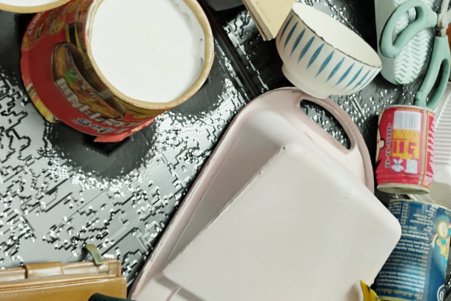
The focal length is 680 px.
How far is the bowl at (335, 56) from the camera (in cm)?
71.3
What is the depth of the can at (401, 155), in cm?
78.2
